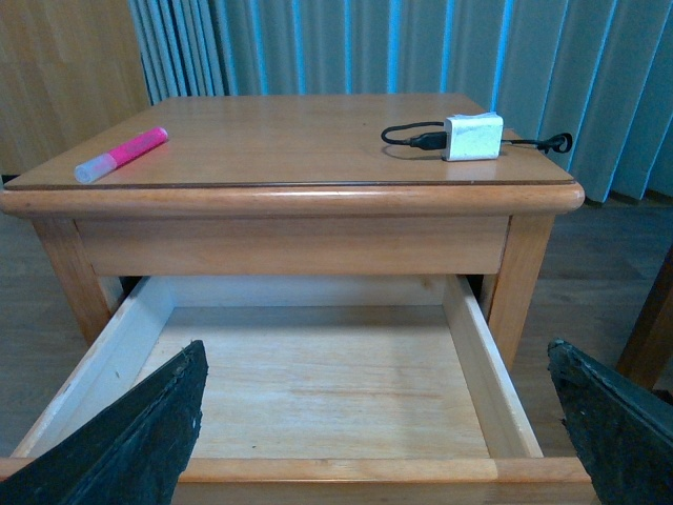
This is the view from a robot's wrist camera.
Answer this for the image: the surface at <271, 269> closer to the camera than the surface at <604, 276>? Yes
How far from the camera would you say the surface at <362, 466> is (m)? Approximately 0.229 metres
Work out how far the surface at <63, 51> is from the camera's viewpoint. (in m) Approximately 1.212 metres
